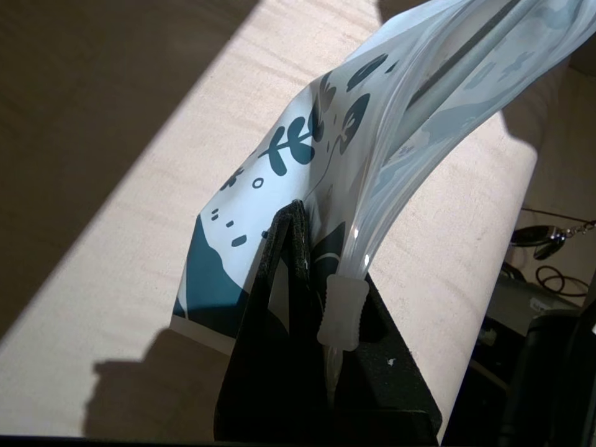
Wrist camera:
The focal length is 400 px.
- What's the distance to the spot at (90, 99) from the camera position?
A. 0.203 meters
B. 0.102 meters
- A.
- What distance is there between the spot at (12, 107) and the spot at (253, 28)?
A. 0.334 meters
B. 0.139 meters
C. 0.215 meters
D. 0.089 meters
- B.
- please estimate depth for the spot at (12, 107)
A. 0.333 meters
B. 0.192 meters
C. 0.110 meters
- B.
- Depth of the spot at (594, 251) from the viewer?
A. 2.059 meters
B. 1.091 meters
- B.
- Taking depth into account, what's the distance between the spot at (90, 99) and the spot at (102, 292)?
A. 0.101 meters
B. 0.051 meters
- A.
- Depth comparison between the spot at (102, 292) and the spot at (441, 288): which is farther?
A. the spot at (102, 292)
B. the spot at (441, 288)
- B.
